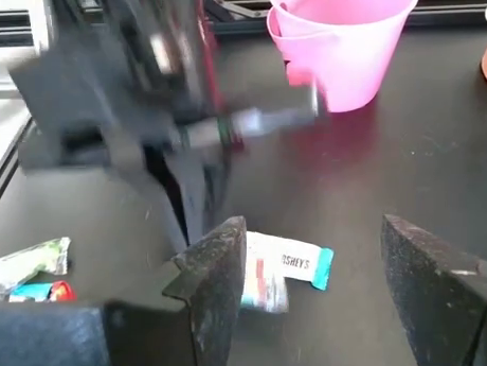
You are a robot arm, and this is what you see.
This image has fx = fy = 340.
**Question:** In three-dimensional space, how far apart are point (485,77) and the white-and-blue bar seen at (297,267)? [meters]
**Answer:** About 0.342 meters apart.

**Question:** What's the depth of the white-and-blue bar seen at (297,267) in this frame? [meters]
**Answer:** The white-and-blue bar seen at (297,267) sits about 0.281 meters away.

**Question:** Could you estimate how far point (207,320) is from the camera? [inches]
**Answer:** Depth: 2.8 inches.

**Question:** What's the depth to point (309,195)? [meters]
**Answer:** Its depth is about 0.328 meters.

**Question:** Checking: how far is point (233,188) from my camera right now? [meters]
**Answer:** About 0.346 meters from the camera.

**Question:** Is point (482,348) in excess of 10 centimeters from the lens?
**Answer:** no

